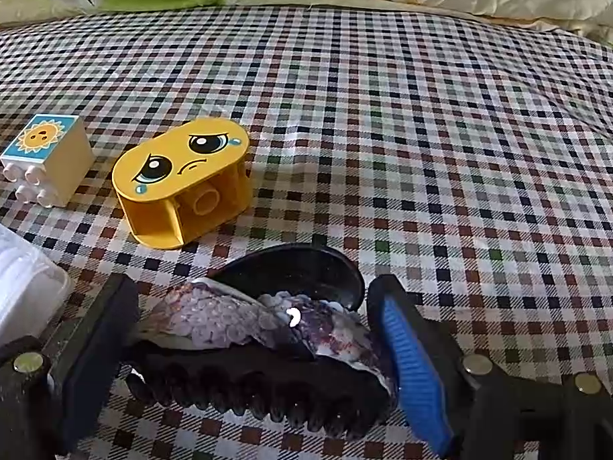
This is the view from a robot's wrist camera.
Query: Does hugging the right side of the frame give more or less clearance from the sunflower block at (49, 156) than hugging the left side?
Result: more
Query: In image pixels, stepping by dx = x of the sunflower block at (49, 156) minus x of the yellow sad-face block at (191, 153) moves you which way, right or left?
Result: left
